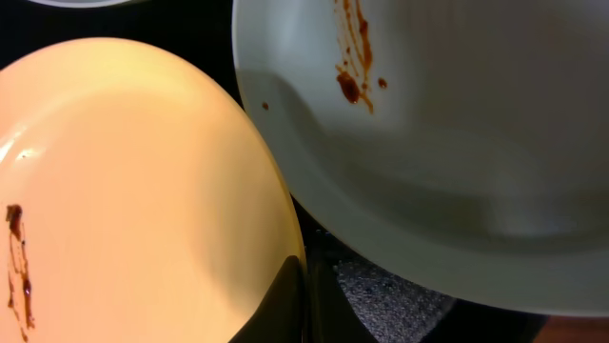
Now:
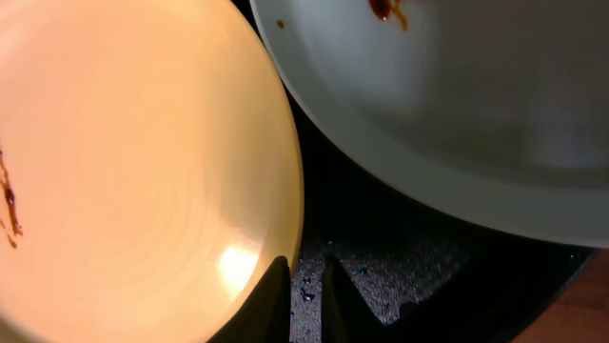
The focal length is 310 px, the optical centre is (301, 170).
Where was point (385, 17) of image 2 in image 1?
[355, 101]
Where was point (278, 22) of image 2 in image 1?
[263, 104]
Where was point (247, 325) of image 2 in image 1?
on the gripper
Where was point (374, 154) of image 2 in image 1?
[352, 221]
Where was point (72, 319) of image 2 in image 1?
out of view
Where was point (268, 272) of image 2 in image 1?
on the gripper
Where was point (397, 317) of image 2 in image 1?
out of view
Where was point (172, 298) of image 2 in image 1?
out of view
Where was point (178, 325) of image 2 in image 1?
out of view
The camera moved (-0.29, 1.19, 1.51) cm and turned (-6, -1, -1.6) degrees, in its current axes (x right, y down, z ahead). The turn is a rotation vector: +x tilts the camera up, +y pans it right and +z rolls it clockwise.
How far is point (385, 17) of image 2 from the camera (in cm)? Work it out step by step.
Same point in image 1: (355, 101)
Lens distortion: small
With the camera's turn undone = (355, 101) rotated by (6, 1, 1.6) degrees = (365, 67)
Parallax in y = 67 - 17 = 50 px
Pixels from centre = 67 - 170 = -103 px
Depth = (focal length * move down - pixels from centre * move ahead) / parallax = (310 * 1.19 - (-103) * 1.51) / 50 = (368.9 - (-155.53)) / 50 = 524.43 / 50 = 10.5 cm
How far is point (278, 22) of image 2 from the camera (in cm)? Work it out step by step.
Same point in image 1: (263, 104)
Lens distortion: small
With the camera's turn undone = (263, 104) rotated by (6, 1, 1.6) degrees = (270, 68)
Parallax in y = 68 - 22 = 46 px
Pixels from centre = 68 - 170 = -102 px
Depth = (focal length * move down - pixels from centre * move ahead) / parallax = (310 * 1.19 - (-102) * 1.51) / 46 = (368.9 - (-154.02)) / 46 = 522.92 / 46 = 11.4 cm
